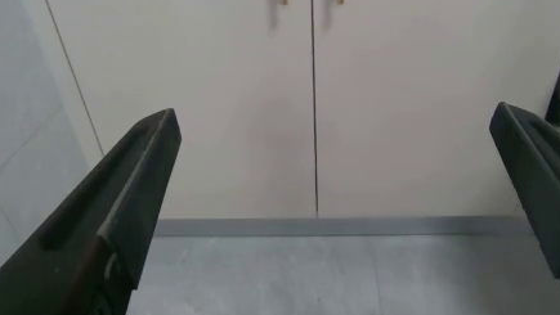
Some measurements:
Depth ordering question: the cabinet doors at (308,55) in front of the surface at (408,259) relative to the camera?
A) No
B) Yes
B) Yes

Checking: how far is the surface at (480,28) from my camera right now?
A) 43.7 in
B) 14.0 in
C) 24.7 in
C) 24.7 in

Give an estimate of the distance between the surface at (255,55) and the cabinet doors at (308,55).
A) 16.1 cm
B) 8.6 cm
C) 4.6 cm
B) 8.6 cm

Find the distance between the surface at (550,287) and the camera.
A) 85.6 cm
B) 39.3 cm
A) 85.6 cm

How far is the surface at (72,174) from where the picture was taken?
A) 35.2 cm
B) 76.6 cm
B) 76.6 cm

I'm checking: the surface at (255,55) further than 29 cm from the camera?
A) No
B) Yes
B) Yes

